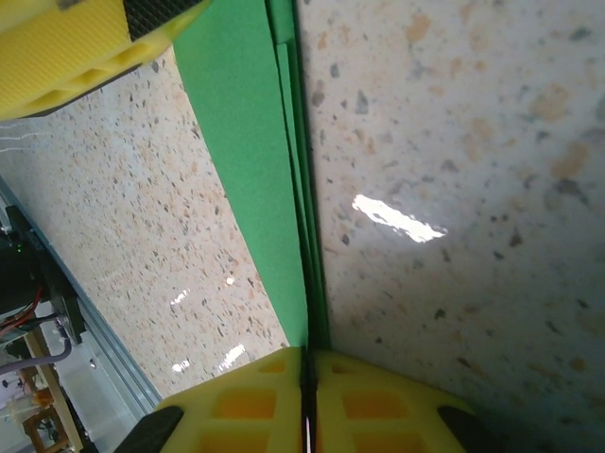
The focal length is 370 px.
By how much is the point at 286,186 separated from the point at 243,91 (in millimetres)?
22

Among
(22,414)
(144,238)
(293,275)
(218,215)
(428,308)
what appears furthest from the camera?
(22,414)

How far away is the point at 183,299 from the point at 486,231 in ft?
0.396

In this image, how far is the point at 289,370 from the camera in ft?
0.250

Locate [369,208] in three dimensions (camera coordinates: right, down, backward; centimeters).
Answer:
(1.2, -0.4, -6.7)

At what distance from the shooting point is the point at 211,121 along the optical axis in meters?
0.089

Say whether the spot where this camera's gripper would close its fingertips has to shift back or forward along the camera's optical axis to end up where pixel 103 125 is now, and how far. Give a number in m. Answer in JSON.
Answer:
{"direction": "forward", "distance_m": 0.055}

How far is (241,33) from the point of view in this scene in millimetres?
72

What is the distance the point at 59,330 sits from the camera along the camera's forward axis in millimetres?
438

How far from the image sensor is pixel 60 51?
7.6 cm

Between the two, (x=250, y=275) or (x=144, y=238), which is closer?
(x=250, y=275)

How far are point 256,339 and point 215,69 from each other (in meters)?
0.076

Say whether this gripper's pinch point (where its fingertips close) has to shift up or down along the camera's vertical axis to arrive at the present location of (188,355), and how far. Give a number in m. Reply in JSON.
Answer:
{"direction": "down", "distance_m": 0.020}

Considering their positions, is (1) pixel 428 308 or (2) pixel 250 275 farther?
(2) pixel 250 275

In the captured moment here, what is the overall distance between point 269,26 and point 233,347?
9.9 cm

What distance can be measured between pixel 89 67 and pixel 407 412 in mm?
94

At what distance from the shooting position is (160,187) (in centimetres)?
12.8

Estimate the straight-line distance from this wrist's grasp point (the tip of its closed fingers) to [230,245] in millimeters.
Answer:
40

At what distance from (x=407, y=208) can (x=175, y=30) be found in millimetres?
66

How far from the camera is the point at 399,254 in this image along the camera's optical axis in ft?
0.214

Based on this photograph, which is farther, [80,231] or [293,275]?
[80,231]

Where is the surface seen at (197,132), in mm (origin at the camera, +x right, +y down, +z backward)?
(-29, -26, -100)

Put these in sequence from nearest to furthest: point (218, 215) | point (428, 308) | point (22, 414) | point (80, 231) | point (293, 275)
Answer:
point (428, 308), point (293, 275), point (218, 215), point (80, 231), point (22, 414)

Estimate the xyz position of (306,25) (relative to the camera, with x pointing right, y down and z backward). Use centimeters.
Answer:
(0.0, -3.6, -6.4)

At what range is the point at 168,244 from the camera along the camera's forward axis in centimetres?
13.8

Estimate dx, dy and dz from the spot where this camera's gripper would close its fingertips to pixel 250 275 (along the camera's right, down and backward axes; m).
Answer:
(-0.016, -0.022, -0.011)

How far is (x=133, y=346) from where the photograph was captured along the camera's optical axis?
0.757ft
